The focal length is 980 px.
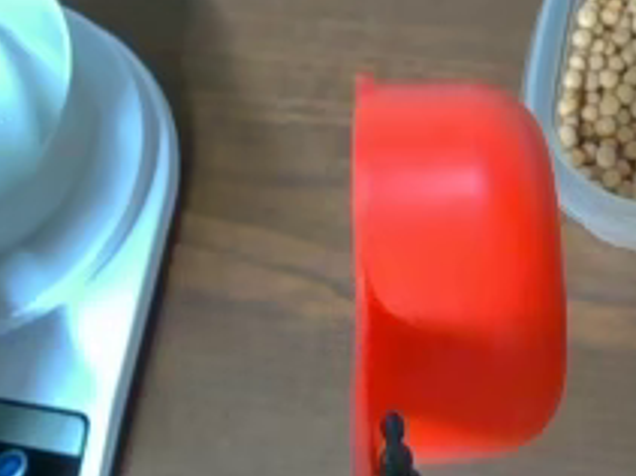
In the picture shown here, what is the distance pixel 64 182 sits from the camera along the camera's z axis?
35.0 centimetres

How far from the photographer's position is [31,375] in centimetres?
36.6

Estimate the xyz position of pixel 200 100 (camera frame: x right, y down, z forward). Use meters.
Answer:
(-0.049, -0.058, 0.417)

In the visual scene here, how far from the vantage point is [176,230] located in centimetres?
39.9

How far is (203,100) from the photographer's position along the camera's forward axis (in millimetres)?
417

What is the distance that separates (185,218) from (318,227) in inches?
2.17

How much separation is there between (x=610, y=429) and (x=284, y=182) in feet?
0.519

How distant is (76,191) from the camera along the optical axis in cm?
36.3

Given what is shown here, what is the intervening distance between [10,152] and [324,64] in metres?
0.130

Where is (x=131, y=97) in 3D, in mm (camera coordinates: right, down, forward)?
(-71, -53, 379)

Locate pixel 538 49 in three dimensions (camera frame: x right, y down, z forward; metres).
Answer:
(0.072, -0.061, 0.317)

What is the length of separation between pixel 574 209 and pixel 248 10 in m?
0.191

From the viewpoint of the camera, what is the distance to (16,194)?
323mm

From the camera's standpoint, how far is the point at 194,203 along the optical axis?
402 mm

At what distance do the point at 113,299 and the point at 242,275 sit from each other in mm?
51

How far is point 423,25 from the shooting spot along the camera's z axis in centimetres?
40.9

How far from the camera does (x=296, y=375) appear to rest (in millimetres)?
370
